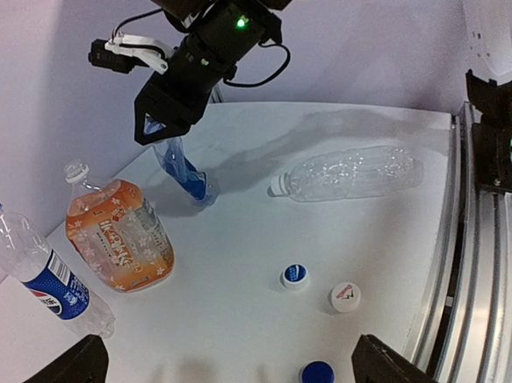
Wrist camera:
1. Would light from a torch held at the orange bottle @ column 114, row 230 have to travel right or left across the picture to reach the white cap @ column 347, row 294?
Right
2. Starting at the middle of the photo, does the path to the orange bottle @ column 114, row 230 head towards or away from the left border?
Towards
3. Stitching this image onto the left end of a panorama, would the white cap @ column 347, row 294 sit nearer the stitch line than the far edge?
Yes
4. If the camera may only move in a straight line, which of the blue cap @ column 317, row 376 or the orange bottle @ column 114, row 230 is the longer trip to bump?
The orange bottle
